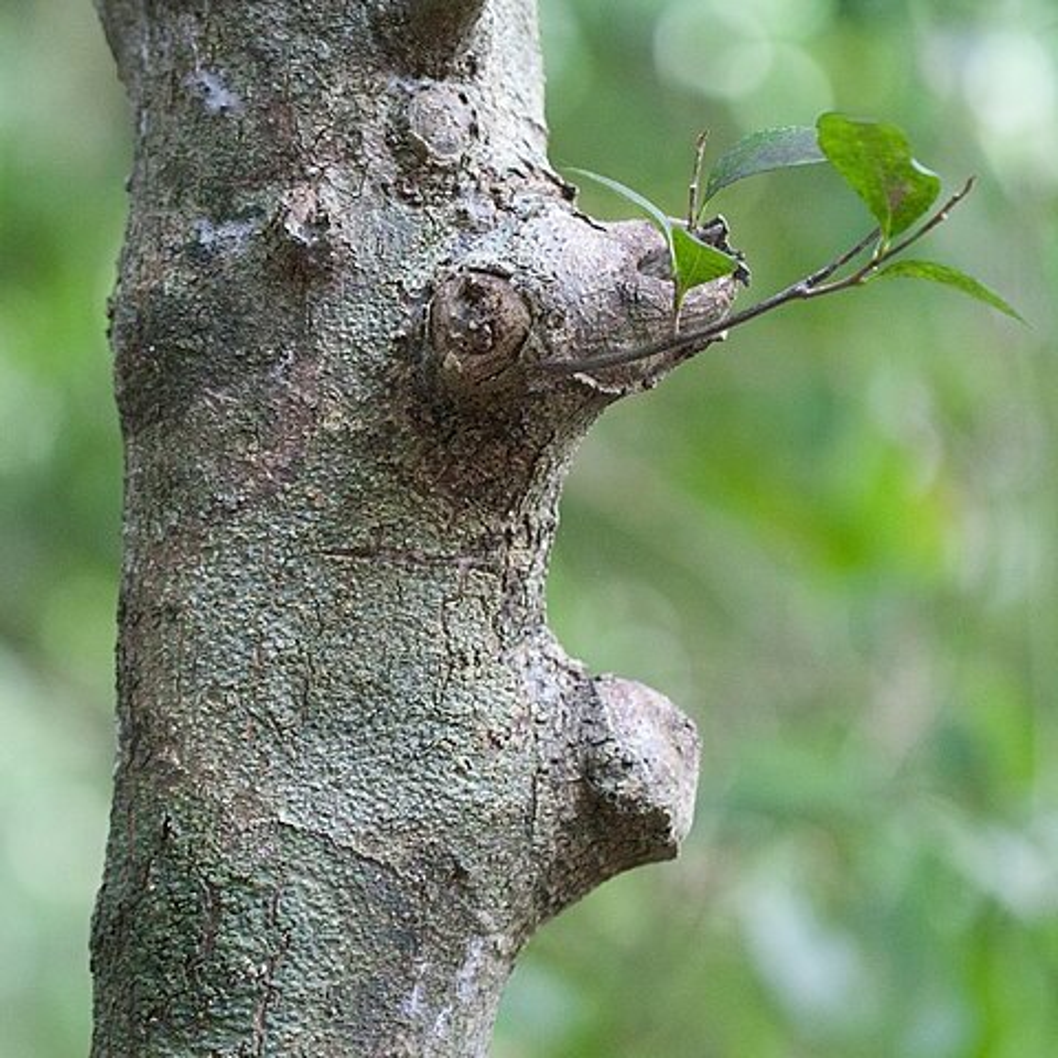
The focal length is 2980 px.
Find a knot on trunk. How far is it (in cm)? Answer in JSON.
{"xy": [563, 307], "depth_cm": 76.0}
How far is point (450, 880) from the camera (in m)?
0.768
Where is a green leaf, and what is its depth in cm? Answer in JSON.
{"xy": [677, 241], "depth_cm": 74.5}
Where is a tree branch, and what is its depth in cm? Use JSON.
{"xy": [776, 300], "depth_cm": 72.0}
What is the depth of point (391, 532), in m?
0.779
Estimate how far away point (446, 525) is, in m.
0.783
